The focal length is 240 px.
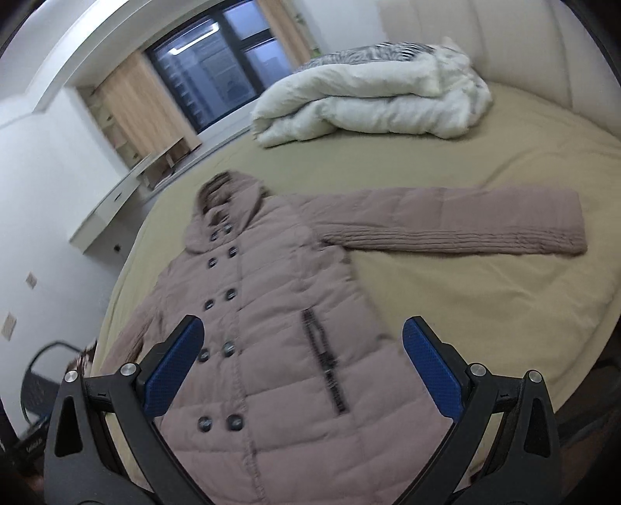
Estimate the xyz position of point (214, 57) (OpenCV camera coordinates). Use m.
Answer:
(-1.104, -2.374, 2.068)

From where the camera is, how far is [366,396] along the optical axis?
8.31 inches

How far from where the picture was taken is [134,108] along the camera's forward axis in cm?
206.3

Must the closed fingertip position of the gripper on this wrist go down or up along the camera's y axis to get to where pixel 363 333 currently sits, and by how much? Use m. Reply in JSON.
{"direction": "down", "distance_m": 0.059}

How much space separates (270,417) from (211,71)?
3.311m

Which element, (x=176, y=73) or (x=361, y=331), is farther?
(x=176, y=73)

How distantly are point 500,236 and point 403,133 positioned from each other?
1.556 feet

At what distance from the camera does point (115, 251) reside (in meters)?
1.914

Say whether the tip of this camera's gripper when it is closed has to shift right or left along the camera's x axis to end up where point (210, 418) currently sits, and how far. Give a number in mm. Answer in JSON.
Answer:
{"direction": "left", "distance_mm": 134}

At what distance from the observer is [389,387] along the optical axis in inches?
8.23

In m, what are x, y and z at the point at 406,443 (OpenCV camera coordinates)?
(0.101, 0.189, 0.163)

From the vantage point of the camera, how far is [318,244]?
395 millimetres

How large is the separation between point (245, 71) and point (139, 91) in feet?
4.592

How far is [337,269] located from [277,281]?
0.104m

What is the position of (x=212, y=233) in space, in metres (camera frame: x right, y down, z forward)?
(-0.254, -0.050, 0.630)

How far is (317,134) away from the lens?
84.6cm

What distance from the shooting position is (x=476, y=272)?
248mm

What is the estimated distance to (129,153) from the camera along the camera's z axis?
7.518ft

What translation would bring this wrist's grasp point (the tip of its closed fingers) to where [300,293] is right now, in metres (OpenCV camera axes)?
(-0.006, 0.026, 0.222)

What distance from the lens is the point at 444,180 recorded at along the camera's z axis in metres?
0.412

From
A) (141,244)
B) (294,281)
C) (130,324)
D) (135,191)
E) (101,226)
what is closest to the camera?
(294,281)

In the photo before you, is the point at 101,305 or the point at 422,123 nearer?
the point at 422,123

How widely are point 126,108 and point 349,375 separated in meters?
3.523

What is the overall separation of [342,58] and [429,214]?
0.692 m

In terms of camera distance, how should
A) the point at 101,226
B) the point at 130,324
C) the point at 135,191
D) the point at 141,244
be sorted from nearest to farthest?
the point at 130,324, the point at 141,244, the point at 101,226, the point at 135,191

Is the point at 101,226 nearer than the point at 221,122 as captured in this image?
Yes

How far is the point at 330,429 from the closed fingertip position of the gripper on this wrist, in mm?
168
